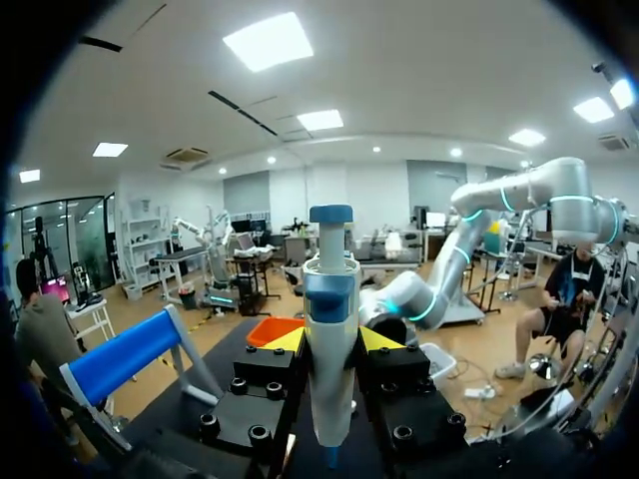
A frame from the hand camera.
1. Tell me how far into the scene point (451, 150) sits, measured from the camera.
About 11.8 feet.
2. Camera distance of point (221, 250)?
About 9.0 feet.
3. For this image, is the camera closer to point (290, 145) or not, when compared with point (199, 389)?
No.
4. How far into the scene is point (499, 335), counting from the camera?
About 5.0 feet.
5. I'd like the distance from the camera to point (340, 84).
About 5.9 feet.
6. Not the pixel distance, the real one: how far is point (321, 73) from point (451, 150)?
About 11.1 feet.
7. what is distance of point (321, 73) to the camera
About 5.1 feet.
